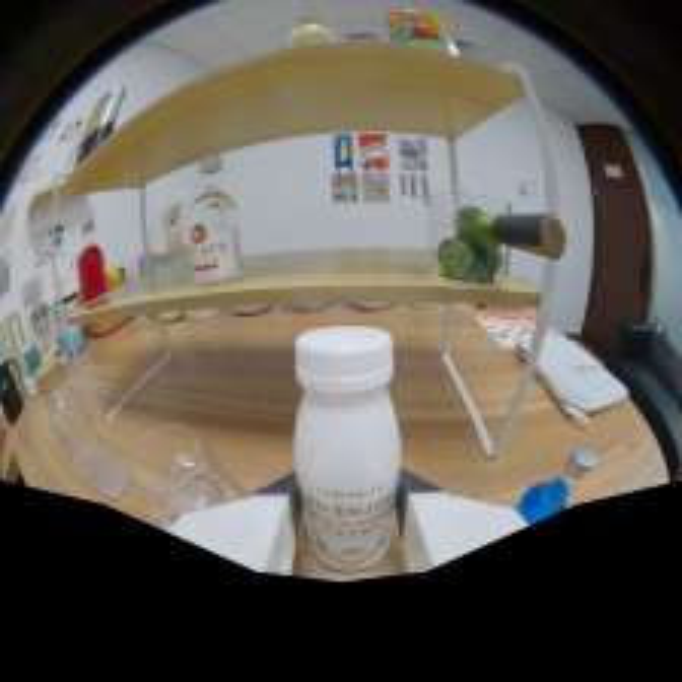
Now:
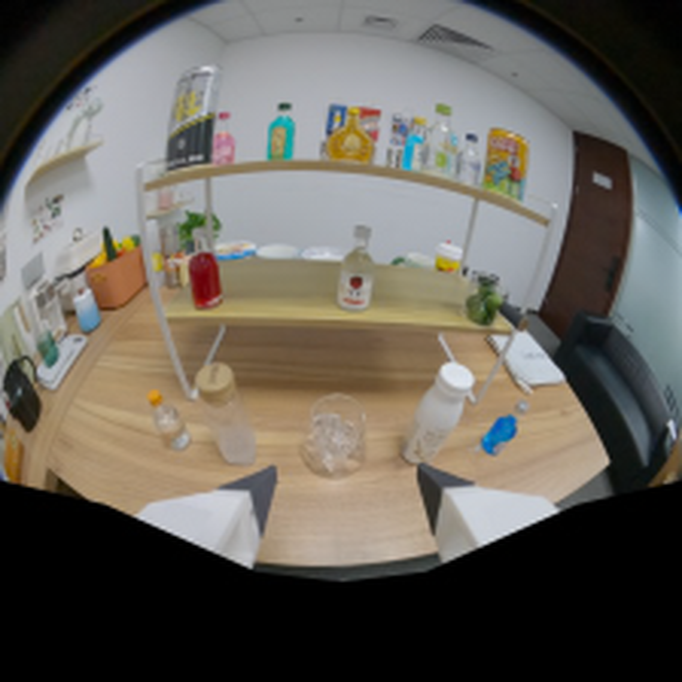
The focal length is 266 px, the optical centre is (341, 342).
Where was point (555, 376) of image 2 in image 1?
[618, 391]
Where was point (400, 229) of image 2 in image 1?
hidden
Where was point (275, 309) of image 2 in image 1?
[131, 298]
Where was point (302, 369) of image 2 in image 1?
[223, 401]
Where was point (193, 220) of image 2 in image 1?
hidden
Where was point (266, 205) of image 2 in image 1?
[284, 247]
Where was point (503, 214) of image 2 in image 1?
hidden
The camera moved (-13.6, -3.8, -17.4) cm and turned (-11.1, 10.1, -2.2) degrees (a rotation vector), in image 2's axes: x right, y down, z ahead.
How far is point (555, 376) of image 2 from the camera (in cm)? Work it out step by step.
Same point in image 1: (618, 391)
Lens distortion: too large to triangulate
Depth ≈ 47.0 cm
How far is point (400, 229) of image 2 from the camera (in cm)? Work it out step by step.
Same point in image 1: hidden, so can't triangulate
Depth ≈ 200.3 cm
